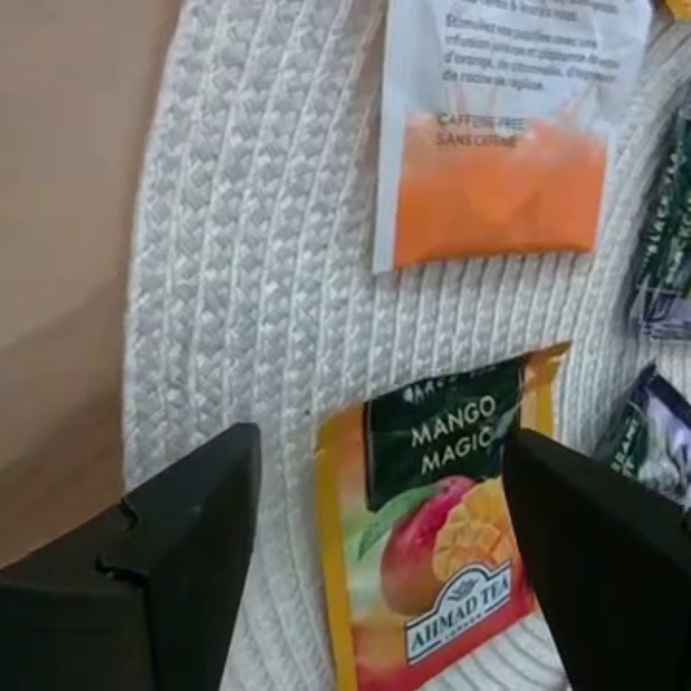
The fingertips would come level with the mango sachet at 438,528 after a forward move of one inch.
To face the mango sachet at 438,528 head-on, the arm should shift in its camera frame down.
